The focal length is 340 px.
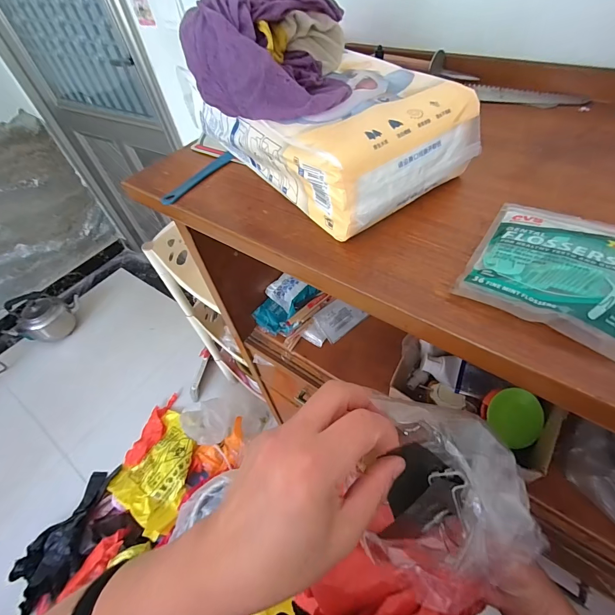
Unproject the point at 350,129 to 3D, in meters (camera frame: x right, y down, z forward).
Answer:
(0.035, -0.140, 0.259)

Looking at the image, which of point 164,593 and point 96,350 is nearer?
point 164,593

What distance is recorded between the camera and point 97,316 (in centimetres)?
184.9

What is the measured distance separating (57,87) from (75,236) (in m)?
0.821

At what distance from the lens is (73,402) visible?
162.5 cm

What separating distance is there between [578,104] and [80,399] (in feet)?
6.541

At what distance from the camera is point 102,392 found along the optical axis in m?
1.705

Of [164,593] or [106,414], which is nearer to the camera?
[164,593]

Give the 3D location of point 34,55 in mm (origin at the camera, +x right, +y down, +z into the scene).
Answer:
(-1048, -973, 1311)

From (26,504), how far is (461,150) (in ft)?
5.739

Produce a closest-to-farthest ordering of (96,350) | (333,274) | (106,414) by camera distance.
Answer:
(333,274), (106,414), (96,350)

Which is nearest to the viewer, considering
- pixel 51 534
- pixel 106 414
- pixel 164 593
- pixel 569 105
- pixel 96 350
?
pixel 164 593

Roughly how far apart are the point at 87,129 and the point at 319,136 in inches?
70.51

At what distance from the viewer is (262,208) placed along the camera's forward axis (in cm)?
34.2

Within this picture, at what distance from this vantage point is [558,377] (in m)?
0.200

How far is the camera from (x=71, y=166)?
1784 mm

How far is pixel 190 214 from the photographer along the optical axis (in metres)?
0.352

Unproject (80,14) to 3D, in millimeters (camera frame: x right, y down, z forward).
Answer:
(-696, -905, 1036)

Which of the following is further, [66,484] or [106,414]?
[106,414]

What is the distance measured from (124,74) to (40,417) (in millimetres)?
1373

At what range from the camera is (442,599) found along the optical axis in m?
0.282

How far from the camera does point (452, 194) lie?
321 millimetres

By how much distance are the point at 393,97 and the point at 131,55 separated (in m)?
0.971
